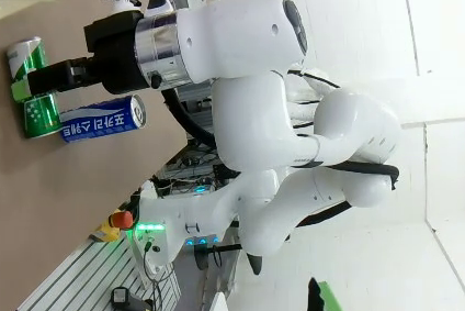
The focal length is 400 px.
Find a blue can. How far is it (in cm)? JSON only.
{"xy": [120, 114], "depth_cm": 55.8}
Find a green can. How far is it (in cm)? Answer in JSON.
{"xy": [25, 54], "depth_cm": 46.1}
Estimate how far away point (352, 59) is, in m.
3.787
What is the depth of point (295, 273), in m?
4.079
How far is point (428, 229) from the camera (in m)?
3.936
